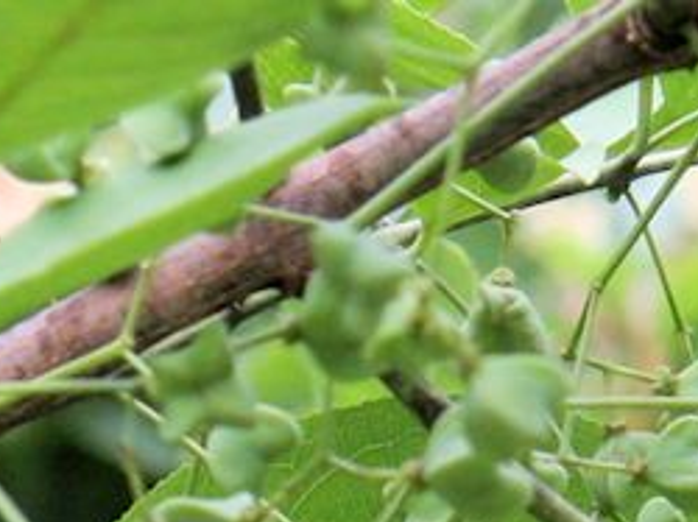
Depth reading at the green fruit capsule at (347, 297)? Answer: 30.8 cm.
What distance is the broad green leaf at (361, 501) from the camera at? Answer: 42.7 cm.
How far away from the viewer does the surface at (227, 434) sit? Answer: 31.8 cm.
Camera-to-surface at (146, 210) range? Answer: 31.0 cm.
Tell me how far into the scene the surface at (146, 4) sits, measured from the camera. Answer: 30.7 cm.
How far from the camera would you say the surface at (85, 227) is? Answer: 31.5 cm.
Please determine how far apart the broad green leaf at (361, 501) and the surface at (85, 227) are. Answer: 11.5 cm.
